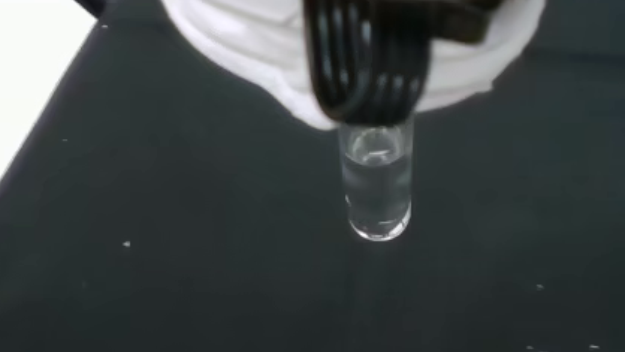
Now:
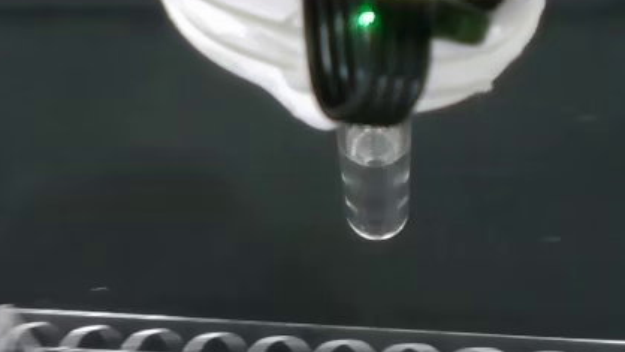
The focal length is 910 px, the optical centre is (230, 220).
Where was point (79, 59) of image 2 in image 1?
[568, 104]
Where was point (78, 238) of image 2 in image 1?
[569, 290]
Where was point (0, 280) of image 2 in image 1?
[484, 319]
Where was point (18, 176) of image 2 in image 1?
[502, 216]
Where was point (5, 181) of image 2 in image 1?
[488, 220]
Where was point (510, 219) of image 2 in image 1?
out of view
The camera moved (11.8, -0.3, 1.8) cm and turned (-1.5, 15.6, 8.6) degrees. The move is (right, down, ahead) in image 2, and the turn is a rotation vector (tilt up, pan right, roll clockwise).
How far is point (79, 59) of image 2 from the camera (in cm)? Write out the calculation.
Match in image 1: (568, 104)
Lens distortion: small
Without the rotation = (568, 104) rotated by (1.5, -15.6, -8.6) degrees = (286, 58)
Shift in x = 286 - 79 = 207 px
Pixels from centre = 286 - 230 = 56 px
Depth = (focal length * move right - pixels from centre * move ahead) / shift = (910 * 11.8 - 56 * 1.8) / 207 = (10738 - 100.8) / 207 = 10637.2 / 207 = 51.4 cm
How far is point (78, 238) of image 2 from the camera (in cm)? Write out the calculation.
Match in image 1: (569, 290)
Lens distortion: small
Without the rotation = (569, 290) rotated by (1.5, -15.6, -8.6) degrees = (312, 232)
Shift in x = 312 - 78 = 234 px
Pixels from centre = 312 - 230 = 82 px
Depth = (focal length * move right - pixels from centre * move ahead) / shift = (910 * 11.8 - 82 * 1.8) / 234 = (10738 - 147.6) / 234 = 10590.4 / 234 = 45.3 cm
